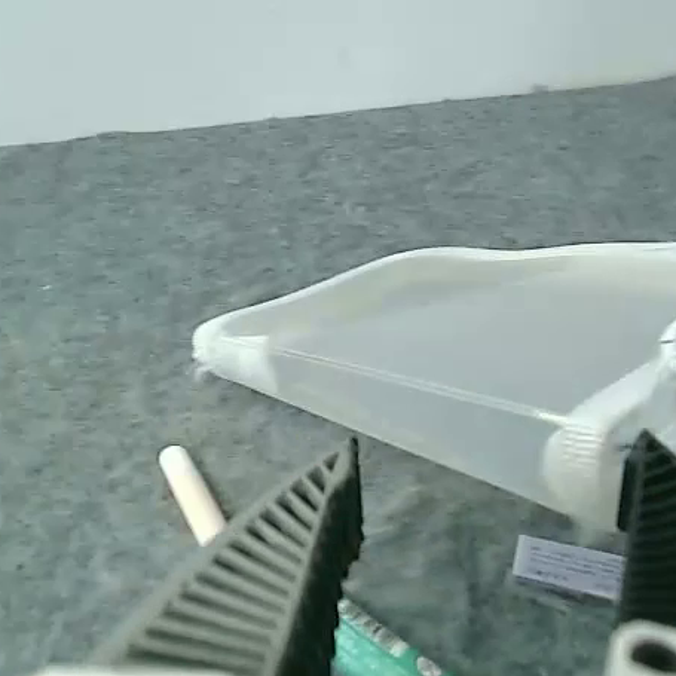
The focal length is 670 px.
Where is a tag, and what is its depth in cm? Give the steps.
Pixel: (569, 568)
Endpoints: (564, 589), (573, 545)
Size in pixels = √((573 - 564)² + (589 - 545)²) = 45 px
Physical size ≈ 1.7 cm
Depth = focal length × physical size / size in pixels = 670 × 1.7 / 45 = 25.3 cm
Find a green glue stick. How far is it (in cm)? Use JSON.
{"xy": [388, 669], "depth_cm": 21.3}
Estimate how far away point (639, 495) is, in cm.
10.2
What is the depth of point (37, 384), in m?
0.305
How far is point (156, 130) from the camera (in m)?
0.463
